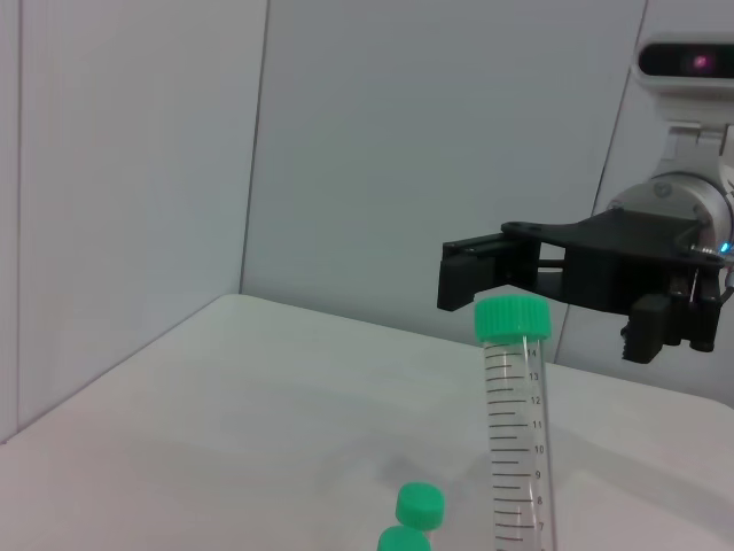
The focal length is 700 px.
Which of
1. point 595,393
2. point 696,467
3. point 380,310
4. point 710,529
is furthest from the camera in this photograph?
point 380,310

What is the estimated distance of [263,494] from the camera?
0.471m

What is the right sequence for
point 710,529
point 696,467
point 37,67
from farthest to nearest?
1. point 696,467
2. point 710,529
3. point 37,67

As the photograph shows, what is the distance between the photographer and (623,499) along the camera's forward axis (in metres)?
0.545

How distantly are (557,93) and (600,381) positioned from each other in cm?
31.0

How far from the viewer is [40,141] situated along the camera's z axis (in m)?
0.459

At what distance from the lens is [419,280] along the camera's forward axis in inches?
32.05

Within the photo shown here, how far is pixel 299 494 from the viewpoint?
0.479 meters

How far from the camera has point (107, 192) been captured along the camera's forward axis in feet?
1.782

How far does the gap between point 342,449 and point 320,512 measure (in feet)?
0.270

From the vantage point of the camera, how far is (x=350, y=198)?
2.640ft

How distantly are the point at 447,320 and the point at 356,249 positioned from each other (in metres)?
0.137

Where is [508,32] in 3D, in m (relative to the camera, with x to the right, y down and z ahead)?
(0.153, -0.253, 0.723)

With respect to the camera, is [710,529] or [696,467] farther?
[696,467]

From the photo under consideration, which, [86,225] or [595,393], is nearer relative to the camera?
[86,225]

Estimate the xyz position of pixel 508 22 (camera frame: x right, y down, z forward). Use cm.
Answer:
(15.2, -26.2, 72.0)

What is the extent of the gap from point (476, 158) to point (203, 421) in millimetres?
410

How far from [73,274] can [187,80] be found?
0.210 metres

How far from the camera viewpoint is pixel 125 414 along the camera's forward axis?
0.537 meters

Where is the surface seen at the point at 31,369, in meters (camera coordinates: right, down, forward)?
(-0.232, 0.064, 0.500)

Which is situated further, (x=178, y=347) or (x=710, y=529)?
(x=178, y=347)

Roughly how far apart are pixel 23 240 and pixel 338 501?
27.3 centimetres

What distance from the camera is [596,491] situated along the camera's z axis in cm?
54.9
